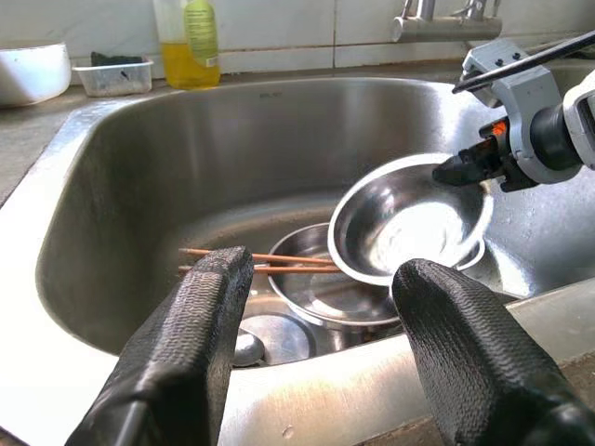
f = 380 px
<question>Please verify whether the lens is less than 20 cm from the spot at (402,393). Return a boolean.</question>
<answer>True</answer>
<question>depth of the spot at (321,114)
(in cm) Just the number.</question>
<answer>54.3</answer>
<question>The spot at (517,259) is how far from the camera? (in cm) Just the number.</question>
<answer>43.9</answer>
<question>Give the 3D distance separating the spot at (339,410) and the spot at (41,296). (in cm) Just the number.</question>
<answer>11.7</answer>
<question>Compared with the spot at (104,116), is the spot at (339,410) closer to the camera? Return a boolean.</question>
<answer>True</answer>
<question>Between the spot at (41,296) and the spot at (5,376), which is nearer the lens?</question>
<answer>spot at (5,376)</answer>
